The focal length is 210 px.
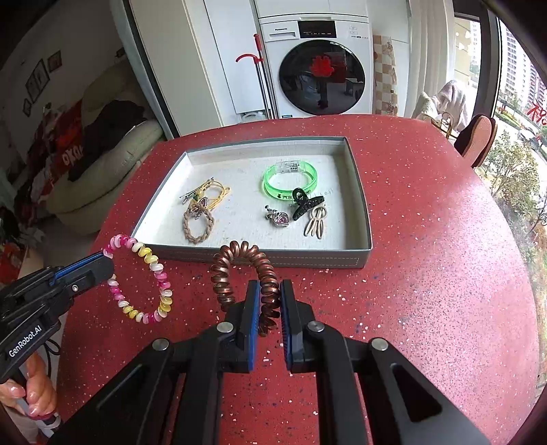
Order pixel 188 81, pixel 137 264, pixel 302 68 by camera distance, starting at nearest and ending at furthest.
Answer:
pixel 137 264 < pixel 188 81 < pixel 302 68

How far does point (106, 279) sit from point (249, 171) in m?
0.262

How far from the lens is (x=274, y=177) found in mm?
306

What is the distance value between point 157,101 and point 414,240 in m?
1.196

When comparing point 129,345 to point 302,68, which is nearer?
point 129,345

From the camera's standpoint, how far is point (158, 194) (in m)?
0.299

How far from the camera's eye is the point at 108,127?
2.821 ft

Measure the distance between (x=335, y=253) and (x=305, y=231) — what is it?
0.199 feet

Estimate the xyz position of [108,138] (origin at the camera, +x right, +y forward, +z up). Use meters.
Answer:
(-0.913, 0.853, 0.542)

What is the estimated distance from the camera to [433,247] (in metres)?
0.196

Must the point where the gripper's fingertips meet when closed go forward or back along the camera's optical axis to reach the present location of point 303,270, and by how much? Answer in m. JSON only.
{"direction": "forward", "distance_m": 0.086}

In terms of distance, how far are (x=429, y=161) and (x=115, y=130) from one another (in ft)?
4.594

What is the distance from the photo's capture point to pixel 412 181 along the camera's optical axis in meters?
0.262

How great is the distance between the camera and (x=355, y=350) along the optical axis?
2.62 inches

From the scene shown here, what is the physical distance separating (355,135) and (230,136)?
271 mm

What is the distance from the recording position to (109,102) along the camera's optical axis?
35.15 inches

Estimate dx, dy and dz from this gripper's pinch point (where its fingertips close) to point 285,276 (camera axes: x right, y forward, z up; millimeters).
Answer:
(17, 85, -8)

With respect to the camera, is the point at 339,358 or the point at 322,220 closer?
the point at 339,358

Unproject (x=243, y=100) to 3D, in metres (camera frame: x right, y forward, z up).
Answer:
(-0.151, 1.117, 0.832)

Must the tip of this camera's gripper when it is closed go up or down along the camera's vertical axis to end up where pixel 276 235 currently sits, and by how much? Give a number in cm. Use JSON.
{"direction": "up", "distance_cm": 3.4}

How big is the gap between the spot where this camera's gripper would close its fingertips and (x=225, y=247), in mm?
39

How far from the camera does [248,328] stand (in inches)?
3.05

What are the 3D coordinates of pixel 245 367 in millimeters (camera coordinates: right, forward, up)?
(-8, 63, -47)

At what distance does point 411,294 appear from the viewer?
0.173m

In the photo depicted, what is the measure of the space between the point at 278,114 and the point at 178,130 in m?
0.604

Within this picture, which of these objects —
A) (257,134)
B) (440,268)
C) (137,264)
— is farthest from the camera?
(257,134)

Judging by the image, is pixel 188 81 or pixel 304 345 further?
pixel 188 81
